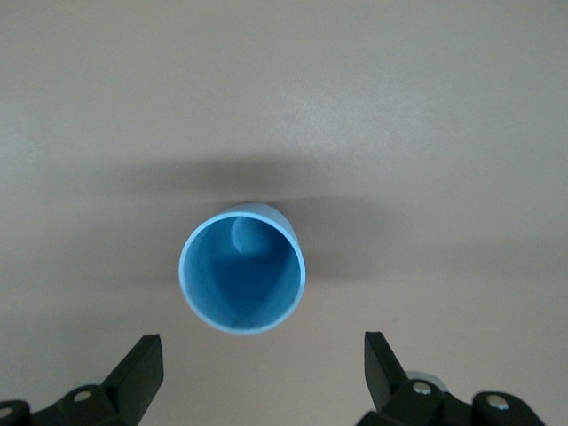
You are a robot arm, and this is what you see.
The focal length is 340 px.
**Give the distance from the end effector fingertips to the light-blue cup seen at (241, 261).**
Roughly 15.7 centimetres.

